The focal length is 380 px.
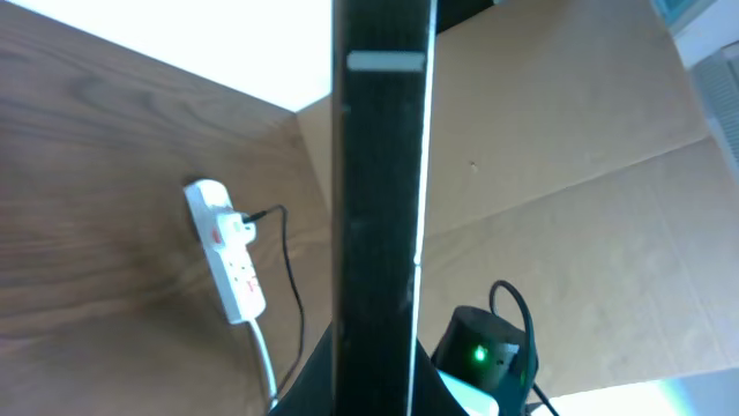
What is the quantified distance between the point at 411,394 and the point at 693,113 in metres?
0.858

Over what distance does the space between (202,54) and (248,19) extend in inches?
3.98

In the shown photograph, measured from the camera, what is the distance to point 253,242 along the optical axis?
61.7cm

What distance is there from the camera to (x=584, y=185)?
2.422ft

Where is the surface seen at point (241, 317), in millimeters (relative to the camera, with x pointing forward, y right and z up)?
(504, -176, -146)

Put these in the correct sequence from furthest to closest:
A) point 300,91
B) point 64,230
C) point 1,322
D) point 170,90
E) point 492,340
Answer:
point 300,91 → point 170,90 → point 64,230 → point 1,322 → point 492,340

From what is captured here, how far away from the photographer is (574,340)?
761mm

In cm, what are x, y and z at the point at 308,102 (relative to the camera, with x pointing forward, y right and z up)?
(90.9, -15.3, 25.7)

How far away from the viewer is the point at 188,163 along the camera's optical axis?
54.4cm

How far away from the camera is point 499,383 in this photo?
0.809 ft

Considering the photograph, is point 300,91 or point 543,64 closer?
point 543,64

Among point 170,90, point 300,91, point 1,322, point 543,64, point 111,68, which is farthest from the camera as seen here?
point 300,91

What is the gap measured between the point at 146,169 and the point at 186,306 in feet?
0.592

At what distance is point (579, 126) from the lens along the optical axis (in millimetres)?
731

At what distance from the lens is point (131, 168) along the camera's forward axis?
453mm

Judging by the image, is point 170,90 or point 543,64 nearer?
point 170,90

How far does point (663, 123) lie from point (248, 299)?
2.561 ft

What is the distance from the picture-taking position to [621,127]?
2.319 feet

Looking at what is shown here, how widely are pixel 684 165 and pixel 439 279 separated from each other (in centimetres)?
51.1

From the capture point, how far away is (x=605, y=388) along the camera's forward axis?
751 mm

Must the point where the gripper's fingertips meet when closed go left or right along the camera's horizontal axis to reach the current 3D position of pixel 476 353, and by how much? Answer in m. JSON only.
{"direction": "right", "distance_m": 0.071}

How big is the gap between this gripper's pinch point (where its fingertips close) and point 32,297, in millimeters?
370

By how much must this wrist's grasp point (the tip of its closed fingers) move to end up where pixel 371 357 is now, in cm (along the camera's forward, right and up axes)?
(-3.7, 0.1, 1.1)

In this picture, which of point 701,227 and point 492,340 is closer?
point 492,340

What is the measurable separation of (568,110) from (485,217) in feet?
0.875

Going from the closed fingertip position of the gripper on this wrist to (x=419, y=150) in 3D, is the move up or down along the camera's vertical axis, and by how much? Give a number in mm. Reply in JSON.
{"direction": "up", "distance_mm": 41}

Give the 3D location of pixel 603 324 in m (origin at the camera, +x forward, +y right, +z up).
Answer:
(0.742, 0.462, -0.231)
